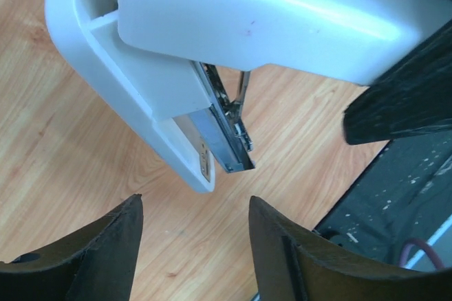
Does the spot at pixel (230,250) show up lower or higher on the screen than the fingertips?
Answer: Lower.
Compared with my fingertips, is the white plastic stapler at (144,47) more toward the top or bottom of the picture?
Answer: Top.
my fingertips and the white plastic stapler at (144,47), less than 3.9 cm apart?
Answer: Nope.
